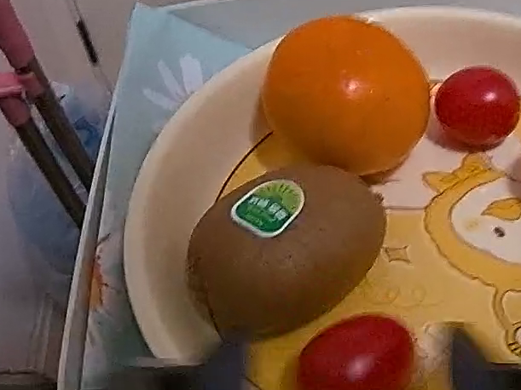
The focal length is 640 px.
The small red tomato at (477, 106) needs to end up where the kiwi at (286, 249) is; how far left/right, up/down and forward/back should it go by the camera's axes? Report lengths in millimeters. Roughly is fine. 66 mm left, 48 mm down, 54 mm back
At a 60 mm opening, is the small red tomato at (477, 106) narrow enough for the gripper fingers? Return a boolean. True
